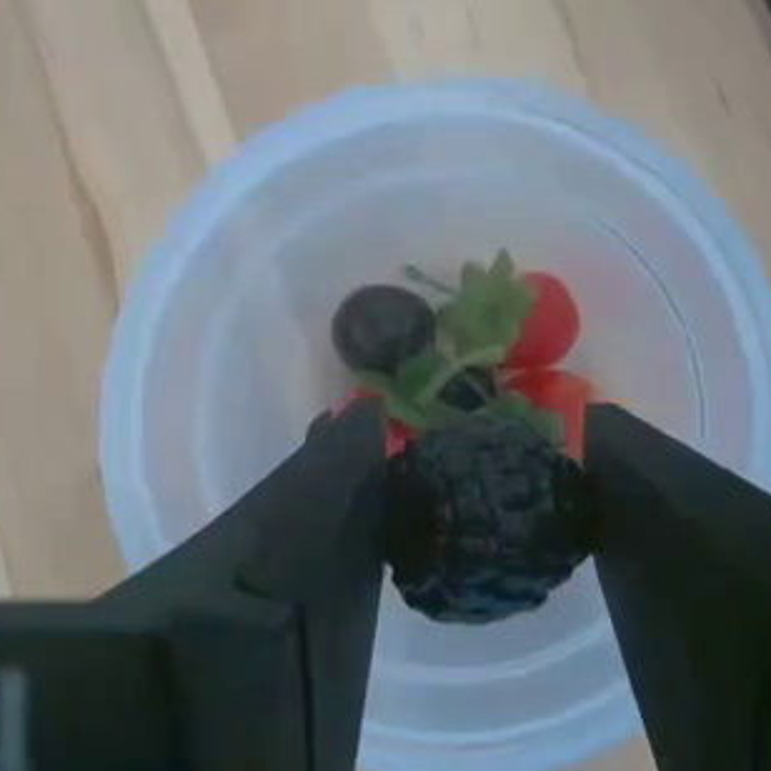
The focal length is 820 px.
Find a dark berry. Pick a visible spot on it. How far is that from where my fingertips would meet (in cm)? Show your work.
Where the fingertips would meet: at (480, 461), depth ≈ 10.9 cm
Dark berry: at (491, 499), depth ≈ 9.4 cm
Ahead = object depth - fingertip depth = 9.4 - 10.9 = -1.5 cm
Right of the fingertips ≈ 0.0 cm
Down from the fingertips ≈ 0.2 cm
Straight-line distance = √(ahead² + right² + down²) = √((-1.5)² + 0.0² + 0.2²) = 1.5 cm
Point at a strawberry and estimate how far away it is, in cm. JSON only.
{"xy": [559, 391], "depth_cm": 16.3}
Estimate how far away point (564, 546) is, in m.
0.095
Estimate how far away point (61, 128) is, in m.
0.222
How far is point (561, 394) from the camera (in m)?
0.162
